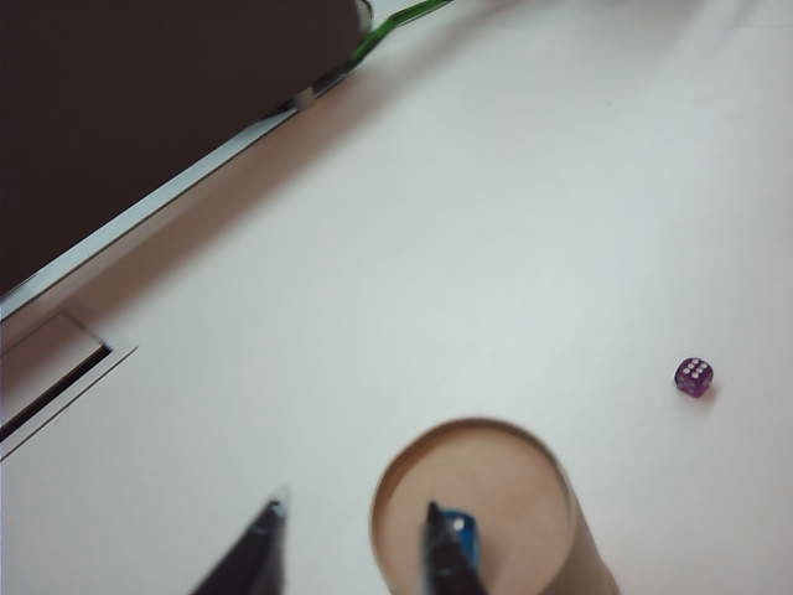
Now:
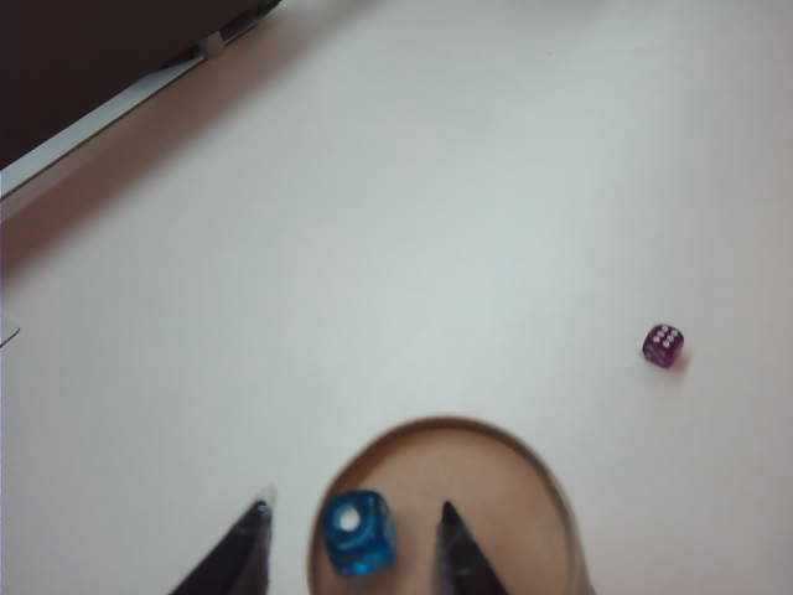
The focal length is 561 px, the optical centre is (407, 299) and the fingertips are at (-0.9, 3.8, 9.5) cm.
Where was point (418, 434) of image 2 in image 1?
[454, 433]
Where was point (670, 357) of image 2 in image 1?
[699, 387]
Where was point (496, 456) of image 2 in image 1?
[517, 450]
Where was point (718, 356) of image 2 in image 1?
[746, 388]
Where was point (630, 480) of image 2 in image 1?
[653, 494]
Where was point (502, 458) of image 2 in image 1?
[522, 451]
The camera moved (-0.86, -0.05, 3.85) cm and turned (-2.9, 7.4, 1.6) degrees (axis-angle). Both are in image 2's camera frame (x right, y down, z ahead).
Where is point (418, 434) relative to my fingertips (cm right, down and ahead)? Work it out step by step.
Same point in image 1: (454, 433)
Lens distortion: small
Corrected for the turn = (454, 433) rotated by (2.9, -7.4, -1.6) degrees = (385, 403)
Disparity in x = 385 − 418 = -33 px
Pixels from centre = 385 − 407 = -22 px
Depth = (focal length × move right − pixels from centre × move ahead) ÷ disparity = (561 × (-0.86) − (-22) × 3.85) ÷ (-33) = (-482.46 − (-84.7)) ÷ (-33) = -397.76 ÷ (-33) = 12.1 cm
Right of the camera = (x − centre x) × depth ÷ focal length = (418 − 407) × 12.1 ÷ 561 = 0.2 cm
Down from the camera = (y − centre y) × depth ÷ focal length = (434 − 299) × 12.1 ÷ 561 = 2.9 cm
From the fingertips = (right, down, depth) − fingertips = (0.2, 2.9, 12.1) − (-0.9, 3.8, 9.5) = (1.1, -0.9, 2.6) cm
Between the fingers? no
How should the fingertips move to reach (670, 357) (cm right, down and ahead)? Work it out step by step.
Same point in image 1: (699, 387)
Lens distortion: small
Corrected for the turn = (699, 387) rotated by (2.9, -7.4, -1.6) degrees = (613, 347)
Disparity in x = 613 − 670 = -57 px
Pixels from centre = 613 − 407 = 206 px
Depth = (focal length × move right − pixels from centre × move ahead) ÷ disparity = (561 × (-0.86) − 206 × 3.85) ÷ (-57) = (-482.46 − 793.1) ÷ (-57) = -1275.56 ÷ (-57) = 22.4 cm
Right of the camera = (x − centre x) × depth ÷ focal length = (670 − 407) × 22.4 ÷ 561 = 10.5 cm
Down from the camera = (y − centre y) × depth ÷ focal length = (357 − 299) × 22.4 ÷ 561 = 2.3 cm
From the fingertips = (right, down, depth) − fingertips = (10.5, 2.3, 22.4) − (-0.9, 3.8, 9.5) = (11.4, -1.5, 12.9) cm
Between the fingers? no
